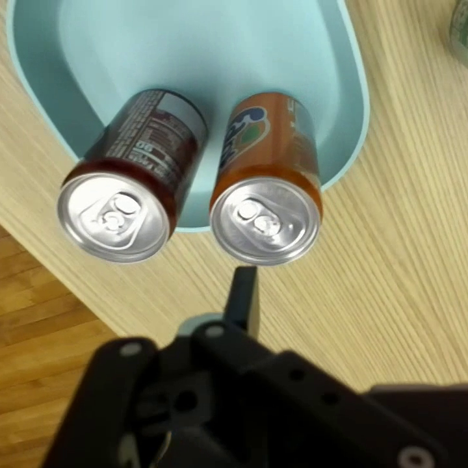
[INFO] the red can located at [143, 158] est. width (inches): 2.1
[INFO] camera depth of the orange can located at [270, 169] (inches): 8.6
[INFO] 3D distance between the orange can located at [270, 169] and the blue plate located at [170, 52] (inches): 4.7
